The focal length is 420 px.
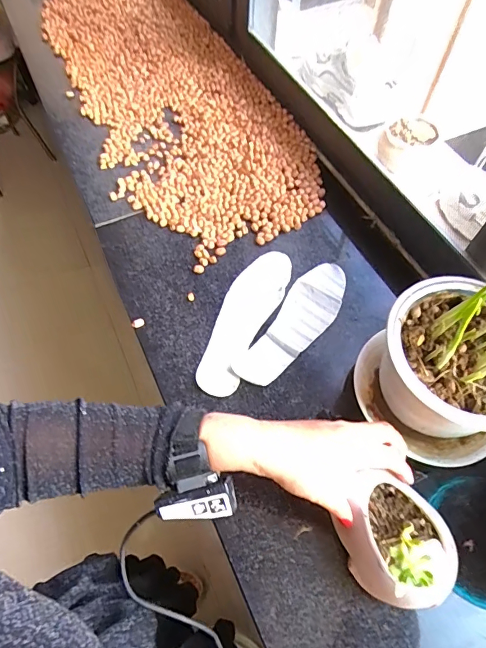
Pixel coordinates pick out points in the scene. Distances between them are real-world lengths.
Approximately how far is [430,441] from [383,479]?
0.103 meters

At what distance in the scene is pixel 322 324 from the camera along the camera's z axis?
0.550 m

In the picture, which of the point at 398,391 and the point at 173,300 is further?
the point at 173,300

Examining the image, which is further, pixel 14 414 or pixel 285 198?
pixel 285 198

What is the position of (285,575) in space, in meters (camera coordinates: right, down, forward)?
(0.042, 0.245, 0.412)

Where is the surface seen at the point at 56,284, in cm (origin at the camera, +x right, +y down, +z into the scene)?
(-88.8, -18.6, 201.4)

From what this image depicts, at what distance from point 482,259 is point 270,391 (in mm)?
285

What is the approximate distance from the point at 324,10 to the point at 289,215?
222.5cm

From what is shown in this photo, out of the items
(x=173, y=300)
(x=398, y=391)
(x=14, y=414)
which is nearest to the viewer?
(x=14, y=414)

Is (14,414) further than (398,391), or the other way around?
(398,391)

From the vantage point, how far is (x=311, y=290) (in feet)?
1.877

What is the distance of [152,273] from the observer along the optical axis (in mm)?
589

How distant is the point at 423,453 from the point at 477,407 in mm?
104

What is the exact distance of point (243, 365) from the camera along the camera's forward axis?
517 mm

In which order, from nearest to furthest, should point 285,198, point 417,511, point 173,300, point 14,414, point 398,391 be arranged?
point 14,414
point 417,511
point 398,391
point 173,300
point 285,198

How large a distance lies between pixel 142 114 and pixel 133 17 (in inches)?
14.02

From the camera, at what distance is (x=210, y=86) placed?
2.603 ft

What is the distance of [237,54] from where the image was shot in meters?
0.849

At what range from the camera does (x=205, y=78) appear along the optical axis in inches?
31.55

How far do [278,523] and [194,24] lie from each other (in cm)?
96.7

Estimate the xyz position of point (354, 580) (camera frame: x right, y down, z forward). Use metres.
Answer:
(0.107, 0.247, 0.405)

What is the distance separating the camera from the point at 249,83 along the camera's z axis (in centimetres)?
80.1

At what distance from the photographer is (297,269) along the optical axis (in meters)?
0.597
